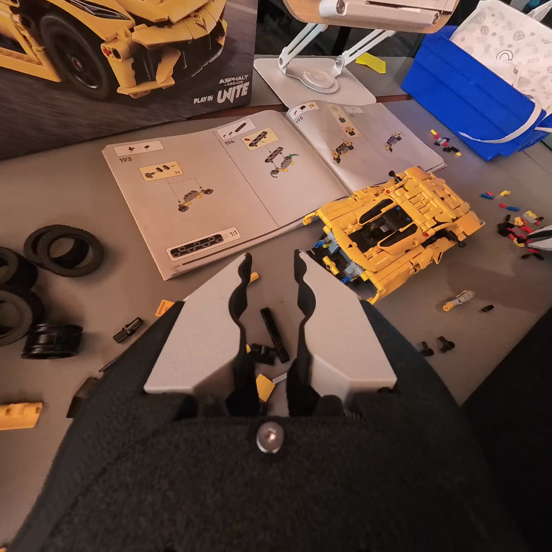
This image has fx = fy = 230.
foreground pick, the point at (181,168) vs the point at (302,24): point at (181,168)
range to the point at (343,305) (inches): 4
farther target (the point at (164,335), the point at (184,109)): point at (184,109)
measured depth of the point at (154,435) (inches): 2
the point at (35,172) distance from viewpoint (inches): 10
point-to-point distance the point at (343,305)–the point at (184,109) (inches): 14
